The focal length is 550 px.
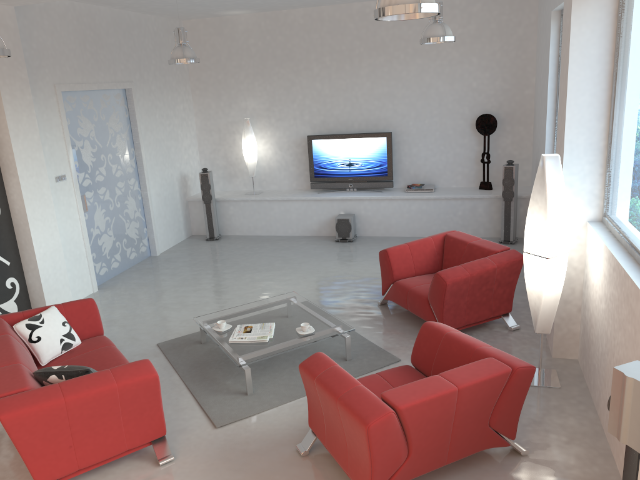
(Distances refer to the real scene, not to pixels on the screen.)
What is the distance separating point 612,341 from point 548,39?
14.7ft

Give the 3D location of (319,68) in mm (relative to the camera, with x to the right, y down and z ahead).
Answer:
(-5, -2719, 8784)

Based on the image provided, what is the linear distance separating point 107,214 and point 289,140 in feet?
10.6

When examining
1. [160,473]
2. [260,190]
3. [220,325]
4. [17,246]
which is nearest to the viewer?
[160,473]

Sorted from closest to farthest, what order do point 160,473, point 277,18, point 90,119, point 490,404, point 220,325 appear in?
point 490,404, point 160,473, point 220,325, point 90,119, point 277,18

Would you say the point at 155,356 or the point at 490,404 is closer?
the point at 490,404

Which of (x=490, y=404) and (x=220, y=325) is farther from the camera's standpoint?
(x=220, y=325)

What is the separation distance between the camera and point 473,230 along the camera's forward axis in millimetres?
8289

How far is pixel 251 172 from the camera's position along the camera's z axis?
9.21 meters

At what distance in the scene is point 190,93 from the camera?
9414 mm

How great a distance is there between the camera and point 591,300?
416 centimetres

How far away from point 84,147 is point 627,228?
6.10m

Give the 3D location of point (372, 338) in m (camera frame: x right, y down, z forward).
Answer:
(0.50, 0.94, 5.29)

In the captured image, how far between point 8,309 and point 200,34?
546 cm

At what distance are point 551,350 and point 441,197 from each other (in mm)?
3801

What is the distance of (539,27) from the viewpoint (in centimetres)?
757

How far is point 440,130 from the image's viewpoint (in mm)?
8582

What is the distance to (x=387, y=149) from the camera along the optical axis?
28.3ft

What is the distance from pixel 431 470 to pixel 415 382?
57 cm

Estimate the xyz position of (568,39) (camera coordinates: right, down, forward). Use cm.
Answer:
(183, -148, 409)

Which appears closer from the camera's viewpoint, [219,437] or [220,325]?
[219,437]

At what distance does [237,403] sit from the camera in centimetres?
434

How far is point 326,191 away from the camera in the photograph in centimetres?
903
